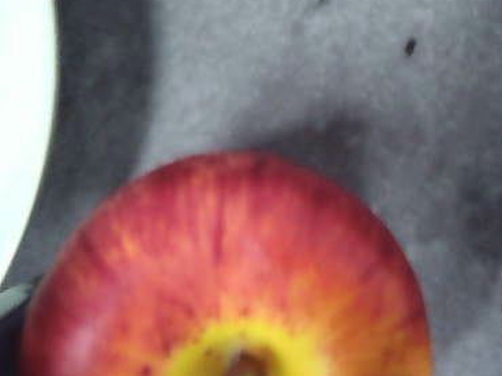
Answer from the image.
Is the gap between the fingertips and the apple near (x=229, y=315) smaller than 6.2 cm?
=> Yes.
